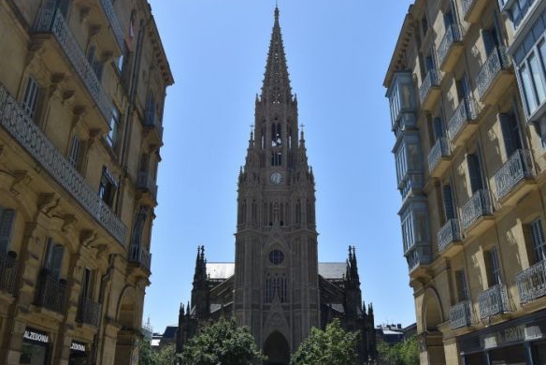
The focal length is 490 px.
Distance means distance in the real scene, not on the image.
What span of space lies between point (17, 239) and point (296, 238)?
59.1 m

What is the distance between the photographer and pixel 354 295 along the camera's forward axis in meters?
70.8

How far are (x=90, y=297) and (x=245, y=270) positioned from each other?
51.0 meters

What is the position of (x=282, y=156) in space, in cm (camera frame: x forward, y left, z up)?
(7801, -158, 413)

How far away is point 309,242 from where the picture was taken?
6928 centimetres

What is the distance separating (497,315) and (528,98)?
21.1 feet

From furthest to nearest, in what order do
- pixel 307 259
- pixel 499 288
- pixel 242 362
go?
pixel 307 259
pixel 242 362
pixel 499 288

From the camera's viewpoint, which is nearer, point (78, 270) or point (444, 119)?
point (78, 270)

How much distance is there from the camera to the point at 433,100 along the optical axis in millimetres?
20364

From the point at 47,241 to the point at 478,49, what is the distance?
577 inches

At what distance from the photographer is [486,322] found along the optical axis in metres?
15.3

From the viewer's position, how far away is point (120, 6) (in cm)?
1895

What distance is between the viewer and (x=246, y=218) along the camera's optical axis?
7067 centimetres

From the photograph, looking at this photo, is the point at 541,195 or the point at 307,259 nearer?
the point at 541,195

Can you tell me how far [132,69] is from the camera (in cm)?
2093

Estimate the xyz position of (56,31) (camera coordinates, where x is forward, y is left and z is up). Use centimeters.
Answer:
(1227, 547, 381)

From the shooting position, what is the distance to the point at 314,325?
6416 centimetres

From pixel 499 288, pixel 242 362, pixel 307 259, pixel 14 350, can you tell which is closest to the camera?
pixel 14 350

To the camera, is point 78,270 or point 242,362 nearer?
point 78,270

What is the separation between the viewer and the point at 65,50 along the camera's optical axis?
495 inches

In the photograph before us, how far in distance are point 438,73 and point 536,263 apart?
9.64 metres

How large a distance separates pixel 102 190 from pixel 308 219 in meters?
55.5

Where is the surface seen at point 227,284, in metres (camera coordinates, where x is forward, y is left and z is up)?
(72.26, 6.71, -15.15)
